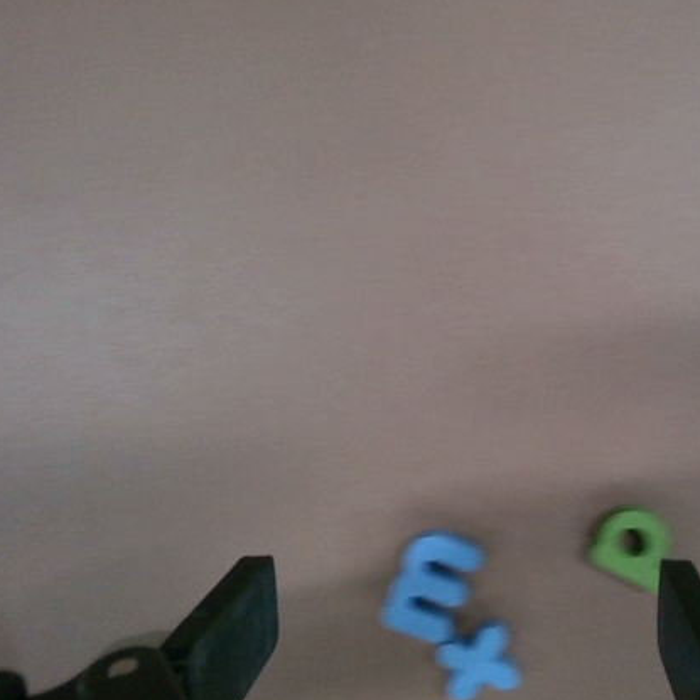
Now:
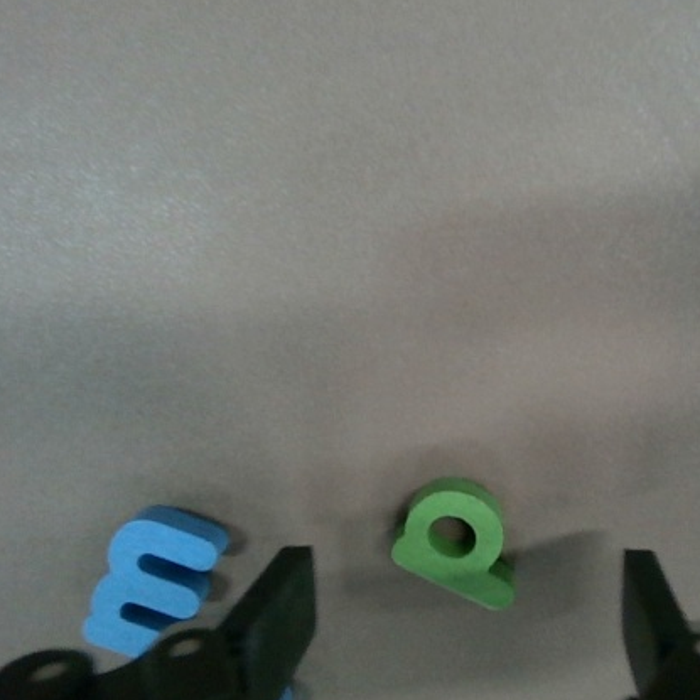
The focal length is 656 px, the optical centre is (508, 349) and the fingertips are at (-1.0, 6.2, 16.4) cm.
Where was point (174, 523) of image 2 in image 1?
[449, 538]
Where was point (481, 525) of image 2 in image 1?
[652, 534]
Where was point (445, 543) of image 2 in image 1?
[627, 547]
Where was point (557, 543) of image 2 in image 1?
out of view
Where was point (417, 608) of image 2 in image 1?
[609, 594]
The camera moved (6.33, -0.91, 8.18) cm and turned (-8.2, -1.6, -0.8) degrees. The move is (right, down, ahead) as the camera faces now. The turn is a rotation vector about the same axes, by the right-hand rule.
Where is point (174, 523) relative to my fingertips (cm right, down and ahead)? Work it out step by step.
In image 1: (449, 538)
Lens distortion: small
Without the rotation = (449, 538) rotated by (8.2, 1.6, 0.8) degrees = (467, 439)
Disparity in x = 467 - 174 = 293 px
Pixels from centre = 467 - 508 = -41 px
Depth = (focal length * move right - pixels from centre * move ahead) / disparity = (656 * 6.33 - (-41) * 8.18) / 293 = (4152.48 - (-335.38)) / 293 = 4487.86 / 293 = 15.3 cm
Right of the camera = (x - centre x) * depth / focal length = (174 - 508) * 15.3 / 656 = -7.8 cm
Down from the camera = (y - centre y) * depth / focal length = (523 - 349) * 15.3 / 656 = 4.1 cm
From the fingertips = (right, down, depth) - fingertips = (-7.8, 4.1, 15.3) - (-1.0, 6.2, 16.4) = (-6.8, -2.1, -1.1) cm
Between the fingers? no
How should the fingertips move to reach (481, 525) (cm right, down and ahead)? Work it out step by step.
In image 1: (652, 534)
Lens distortion: small
Without the rotation = (652, 534) rotated by (8.2, 1.6, 0.8) degrees = (665, 439)
Disparity in x = 665 - 481 = 184 px
Pixels from centre = 665 - 508 = 157 px
Depth = (focal length * move right - pixels from centre * move ahead) / disparity = (656 * 6.33 - 157 * 8.18) / 184 = (4152.48 - 1284.26) / 184 = 2868.22 / 184 = 15.6 cm
Right of the camera = (x - centre x) * depth / focal length = (481 - 508) * 15.6 / 656 = -0.6 cm
Down from the camera = (y - centre y) * depth / focal length = (525 - 349) * 15.6 / 656 = 4.2 cm
From the fingertips = (right, down, depth) - fingertips = (-0.6, 4.2, 15.6) - (-1.0, 6.2, 16.4) = (0.4, -2.0, -0.8) cm
Between the fingers? no
